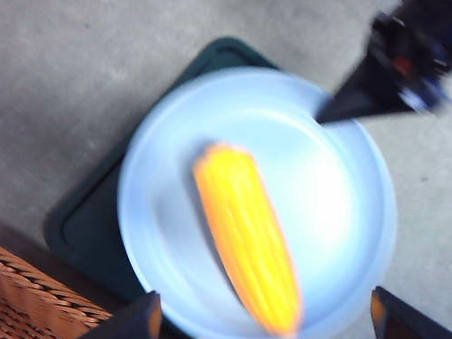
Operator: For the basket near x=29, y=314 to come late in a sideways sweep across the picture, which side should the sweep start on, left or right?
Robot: right
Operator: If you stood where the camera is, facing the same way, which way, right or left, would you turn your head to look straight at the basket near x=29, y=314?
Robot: left
